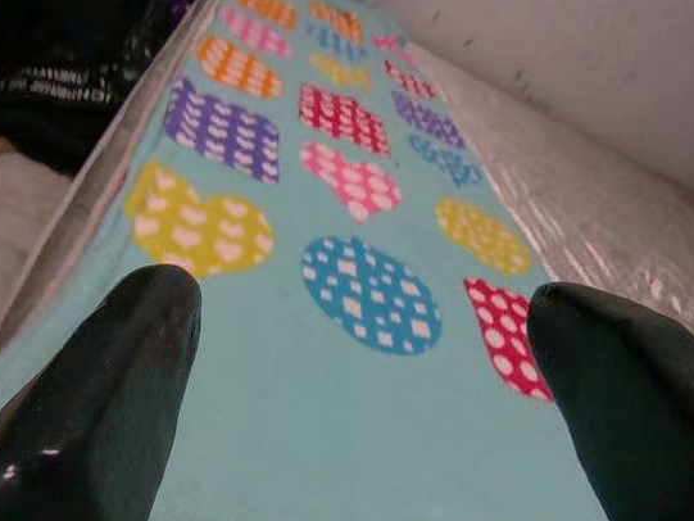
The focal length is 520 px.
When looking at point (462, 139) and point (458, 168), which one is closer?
point (458, 168)

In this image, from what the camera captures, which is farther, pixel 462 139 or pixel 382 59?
pixel 382 59

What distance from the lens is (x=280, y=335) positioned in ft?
1.11

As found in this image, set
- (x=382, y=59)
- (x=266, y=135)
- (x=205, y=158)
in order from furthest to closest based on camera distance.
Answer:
(x=382, y=59) > (x=266, y=135) > (x=205, y=158)

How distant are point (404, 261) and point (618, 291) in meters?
0.39

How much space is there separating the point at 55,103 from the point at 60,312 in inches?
31.43

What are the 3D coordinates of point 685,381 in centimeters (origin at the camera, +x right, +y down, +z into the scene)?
(4.1, 1.5, 6.4)

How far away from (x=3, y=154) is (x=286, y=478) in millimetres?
944

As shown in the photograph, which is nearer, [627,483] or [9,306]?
[627,483]

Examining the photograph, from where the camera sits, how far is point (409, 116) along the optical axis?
856mm

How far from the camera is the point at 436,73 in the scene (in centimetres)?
121.8

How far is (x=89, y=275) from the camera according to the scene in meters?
0.30

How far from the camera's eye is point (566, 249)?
742mm

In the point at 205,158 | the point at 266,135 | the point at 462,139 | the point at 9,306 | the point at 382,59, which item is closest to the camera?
the point at 9,306

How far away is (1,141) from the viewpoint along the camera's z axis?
36.14 inches

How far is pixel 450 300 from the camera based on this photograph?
1.571ft

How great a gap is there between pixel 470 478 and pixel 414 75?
91.7cm

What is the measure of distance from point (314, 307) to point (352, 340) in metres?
0.04

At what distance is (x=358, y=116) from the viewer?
729 millimetres

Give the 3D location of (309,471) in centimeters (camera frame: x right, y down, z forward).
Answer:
(-1.9, 11.1, 27.3)

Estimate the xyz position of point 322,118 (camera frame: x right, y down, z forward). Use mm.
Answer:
(-30, -180, 660)

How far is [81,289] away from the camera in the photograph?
291 mm

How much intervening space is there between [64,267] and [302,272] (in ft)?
0.54
